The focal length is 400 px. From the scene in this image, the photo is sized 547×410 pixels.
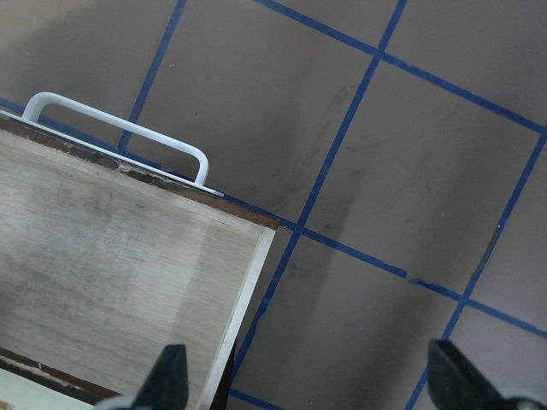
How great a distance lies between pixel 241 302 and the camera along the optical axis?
347 mm

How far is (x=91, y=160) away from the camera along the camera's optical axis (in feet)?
1.094

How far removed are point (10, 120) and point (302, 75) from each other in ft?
1.017

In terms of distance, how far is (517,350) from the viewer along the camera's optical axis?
1.723ft

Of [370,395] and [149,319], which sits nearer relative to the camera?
[149,319]

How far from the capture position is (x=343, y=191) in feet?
1.637

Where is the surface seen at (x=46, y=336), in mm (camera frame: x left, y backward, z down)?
(220, -381, 125)

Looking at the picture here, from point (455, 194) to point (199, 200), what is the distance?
34.0 centimetres

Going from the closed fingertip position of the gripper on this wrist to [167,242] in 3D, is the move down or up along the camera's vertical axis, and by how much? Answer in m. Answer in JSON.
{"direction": "up", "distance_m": 0.023}

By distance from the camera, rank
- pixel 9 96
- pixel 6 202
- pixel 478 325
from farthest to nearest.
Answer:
pixel 478 325 → pixel 9 96 → pixel 6 202

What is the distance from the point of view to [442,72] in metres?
0.485

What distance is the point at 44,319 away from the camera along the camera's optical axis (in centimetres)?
38.1

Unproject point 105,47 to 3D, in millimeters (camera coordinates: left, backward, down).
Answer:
(203, -477, -192)

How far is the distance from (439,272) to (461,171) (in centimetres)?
13.1

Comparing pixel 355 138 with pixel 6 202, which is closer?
pixel 6 202

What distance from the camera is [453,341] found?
0.522 meters

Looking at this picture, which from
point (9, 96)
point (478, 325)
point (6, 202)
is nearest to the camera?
point (6, 202)

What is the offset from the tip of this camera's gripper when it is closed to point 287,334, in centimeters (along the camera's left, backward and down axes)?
(-0.5, -35.8, 10.9)

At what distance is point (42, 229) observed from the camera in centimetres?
37.9

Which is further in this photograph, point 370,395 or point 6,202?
point 370,395

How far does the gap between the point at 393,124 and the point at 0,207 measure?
43.6cm

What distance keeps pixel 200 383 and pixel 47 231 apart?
0.685 feet

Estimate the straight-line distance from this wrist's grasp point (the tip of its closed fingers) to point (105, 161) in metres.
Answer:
0.253

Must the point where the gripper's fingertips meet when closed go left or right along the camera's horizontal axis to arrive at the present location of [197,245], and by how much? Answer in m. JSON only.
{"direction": "left", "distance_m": 0.087}

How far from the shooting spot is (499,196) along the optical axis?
502 millimetres

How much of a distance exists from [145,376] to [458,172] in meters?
0.429

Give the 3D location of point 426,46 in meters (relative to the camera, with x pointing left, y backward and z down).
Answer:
(-0.184, -0.481, -0.195)
